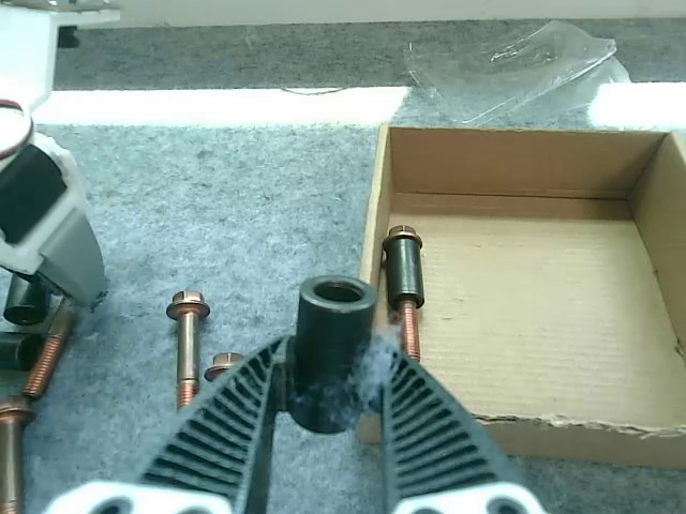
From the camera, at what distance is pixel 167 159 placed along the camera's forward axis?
1.068ft

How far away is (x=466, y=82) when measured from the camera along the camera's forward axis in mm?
362

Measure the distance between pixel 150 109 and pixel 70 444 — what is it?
24.5 cm

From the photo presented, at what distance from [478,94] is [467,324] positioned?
0.192 m

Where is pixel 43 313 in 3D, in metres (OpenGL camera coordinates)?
(-0.158, -0.028, -0.246)

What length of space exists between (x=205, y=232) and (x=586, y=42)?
29.5cm

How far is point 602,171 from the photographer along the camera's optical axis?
0.876 feet

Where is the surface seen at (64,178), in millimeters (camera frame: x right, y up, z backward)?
(-114, 31, -190)

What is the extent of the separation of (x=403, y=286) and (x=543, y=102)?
0.194m

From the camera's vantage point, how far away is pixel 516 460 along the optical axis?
19.8 cm

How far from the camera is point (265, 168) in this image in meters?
0.316

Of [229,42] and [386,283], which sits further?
[229,42]

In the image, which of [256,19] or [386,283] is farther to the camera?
[256,19]

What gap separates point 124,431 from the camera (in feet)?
0.700

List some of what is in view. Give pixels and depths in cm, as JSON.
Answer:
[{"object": "upright black sleeve", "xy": [334, 322], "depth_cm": 10.4}]

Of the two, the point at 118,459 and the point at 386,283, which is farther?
the point at 386,283

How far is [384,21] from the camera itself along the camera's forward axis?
42.8cm

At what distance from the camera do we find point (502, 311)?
0.789 ft
